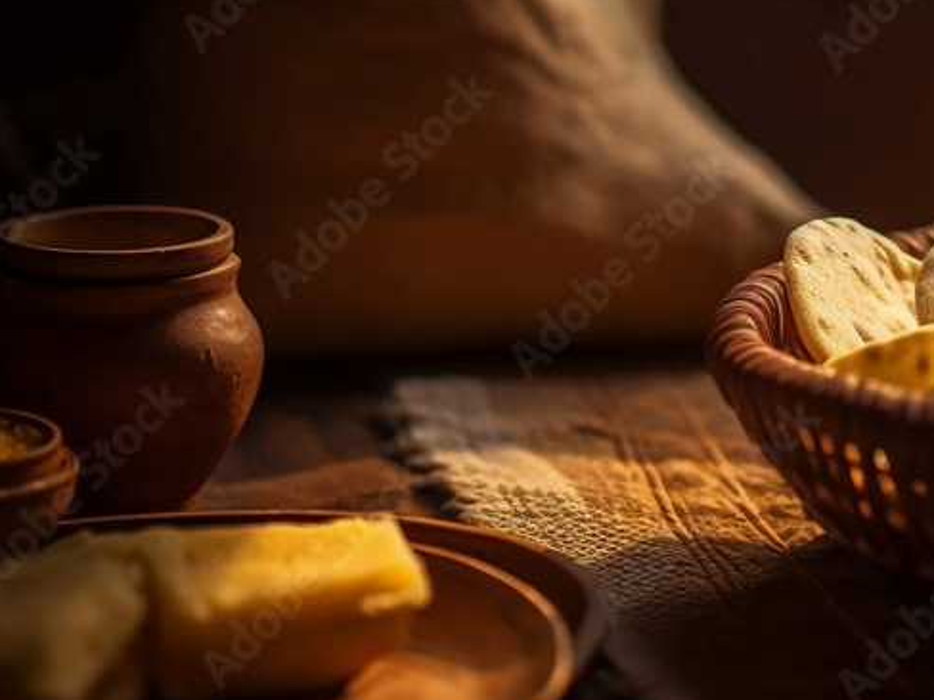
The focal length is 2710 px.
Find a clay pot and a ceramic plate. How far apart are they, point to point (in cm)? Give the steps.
Clay pot: pixel (127, 347), depth ≈ 92.9 cm
Ceramic plate: pixel (456, 540), depth ≈ 88.8 cm
Gap across the image ≈ 13.3 cm
Depth gap = 92.9 - 88.8 = 4.1 cm
Total distance = sqrt(gap across the image^2 + depth gap^2) = sqrt(13.3^2 + 4.1^2) = 13.9 cm
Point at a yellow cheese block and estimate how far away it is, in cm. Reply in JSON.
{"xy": [276, 605], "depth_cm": 78.9}
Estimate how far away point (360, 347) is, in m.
1.181
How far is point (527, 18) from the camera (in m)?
1.214
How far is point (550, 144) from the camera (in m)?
1.204
